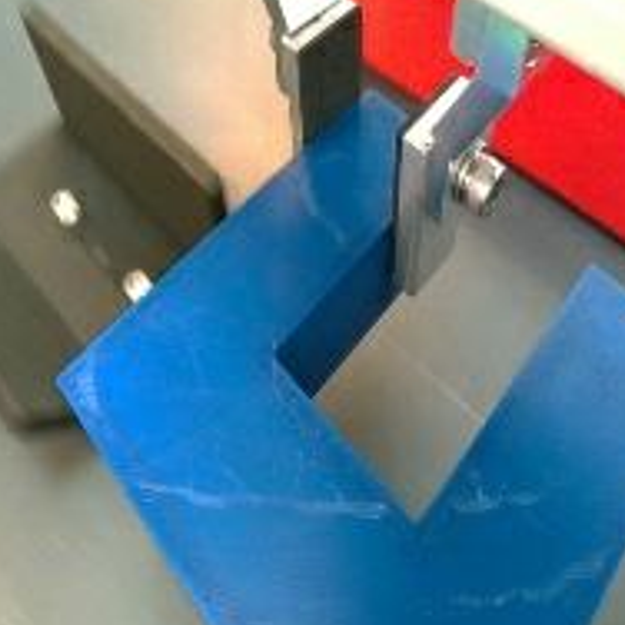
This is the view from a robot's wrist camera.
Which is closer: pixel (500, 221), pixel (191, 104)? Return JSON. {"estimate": "pixel (500, 221)"}
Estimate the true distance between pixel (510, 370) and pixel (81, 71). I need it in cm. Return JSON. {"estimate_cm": 18.8}
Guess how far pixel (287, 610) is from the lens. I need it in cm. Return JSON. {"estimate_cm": 9.2}
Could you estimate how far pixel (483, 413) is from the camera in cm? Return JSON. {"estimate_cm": 19.0}
